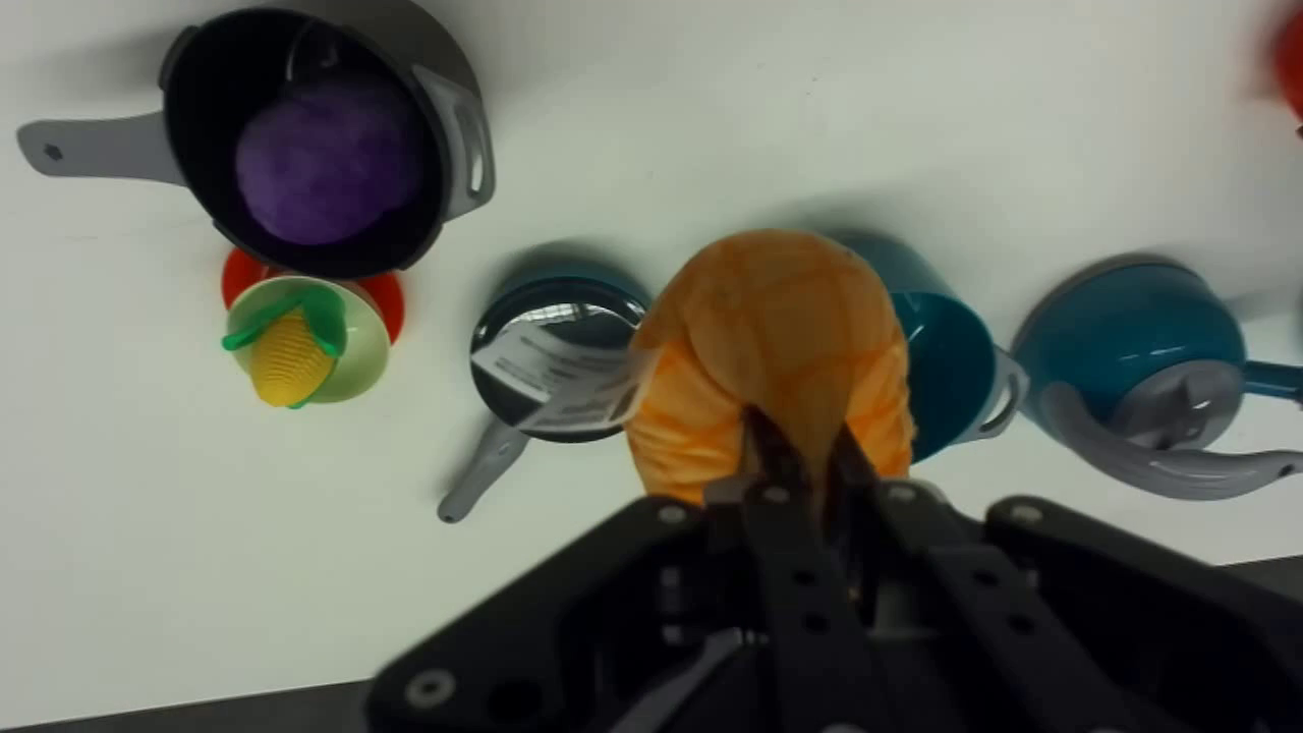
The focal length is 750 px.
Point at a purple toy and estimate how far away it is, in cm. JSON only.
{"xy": [329, 162], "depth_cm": 30.9}
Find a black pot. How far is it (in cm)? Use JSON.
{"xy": [209, 96], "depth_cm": 30.3}
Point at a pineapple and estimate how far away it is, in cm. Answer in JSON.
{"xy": [769, 325], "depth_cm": 16.9}
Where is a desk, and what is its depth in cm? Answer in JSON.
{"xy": [734, 111], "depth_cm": 38.1}
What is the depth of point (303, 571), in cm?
53.9
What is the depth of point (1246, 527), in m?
0.563
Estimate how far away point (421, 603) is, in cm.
56.4
